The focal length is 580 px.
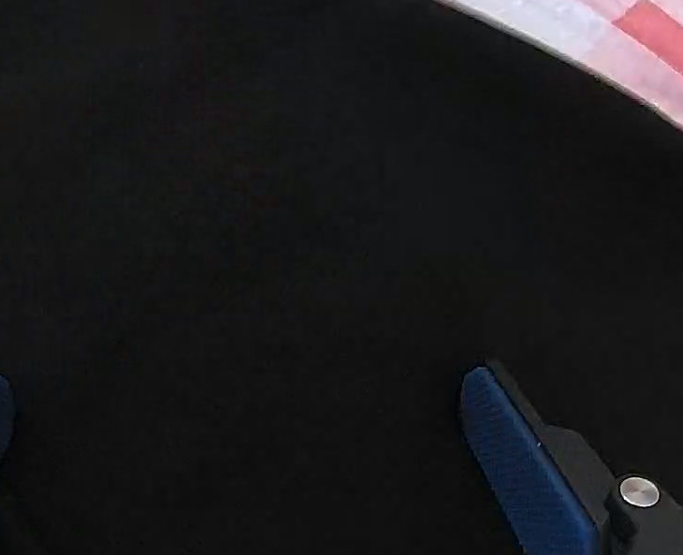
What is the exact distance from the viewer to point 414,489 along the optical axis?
121mm

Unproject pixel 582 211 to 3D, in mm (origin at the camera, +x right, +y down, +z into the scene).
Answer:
(70, -17, 157)

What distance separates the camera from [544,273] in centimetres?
14.8

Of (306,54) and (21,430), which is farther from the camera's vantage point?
(306,54)

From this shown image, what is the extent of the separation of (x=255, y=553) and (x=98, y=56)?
14.2 cm

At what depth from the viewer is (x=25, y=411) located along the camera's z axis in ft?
0.37

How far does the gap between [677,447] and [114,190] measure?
0.16 metres

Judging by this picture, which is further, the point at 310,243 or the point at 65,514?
the point at 310,243

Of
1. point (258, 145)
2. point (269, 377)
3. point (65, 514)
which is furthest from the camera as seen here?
point (258, 145)

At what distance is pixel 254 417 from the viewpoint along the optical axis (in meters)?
0.12

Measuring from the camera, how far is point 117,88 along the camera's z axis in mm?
151

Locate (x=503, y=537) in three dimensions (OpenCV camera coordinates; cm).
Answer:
(3.8, 5.8, 11.8)

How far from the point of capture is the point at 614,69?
0.712ft

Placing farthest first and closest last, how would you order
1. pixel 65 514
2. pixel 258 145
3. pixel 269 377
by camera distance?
pixel 258 145 > pixel 269 377 > pixel 65 514

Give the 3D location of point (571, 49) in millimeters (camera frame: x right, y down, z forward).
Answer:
(101, -92, 219)

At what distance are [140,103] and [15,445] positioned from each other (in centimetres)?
9.8

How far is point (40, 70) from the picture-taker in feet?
0.48

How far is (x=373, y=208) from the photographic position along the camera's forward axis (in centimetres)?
14.9

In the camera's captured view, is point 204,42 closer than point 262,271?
No

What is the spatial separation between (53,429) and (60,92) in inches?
3.77

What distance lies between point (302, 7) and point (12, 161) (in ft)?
0.34

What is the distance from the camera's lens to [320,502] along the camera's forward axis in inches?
4.61
